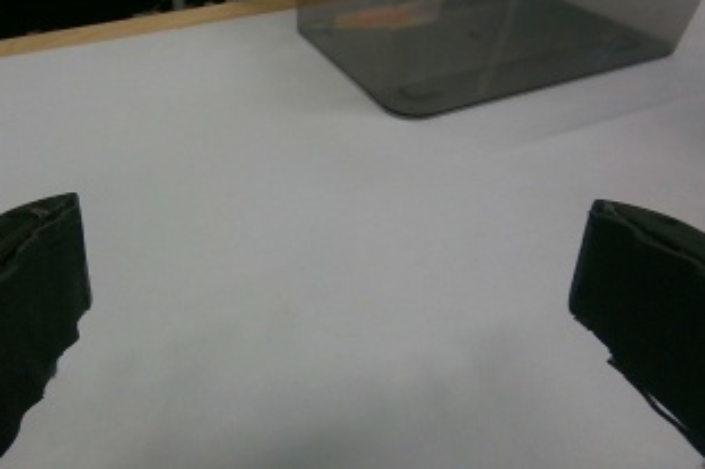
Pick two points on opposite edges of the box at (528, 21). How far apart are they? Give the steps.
True size ~ 25.5 cm
Edge pixels: (298, 21), (687, 21)
Apparent size = 687 - 298 = 389 px
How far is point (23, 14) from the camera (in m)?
1.584
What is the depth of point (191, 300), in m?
0.192
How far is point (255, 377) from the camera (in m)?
0.166
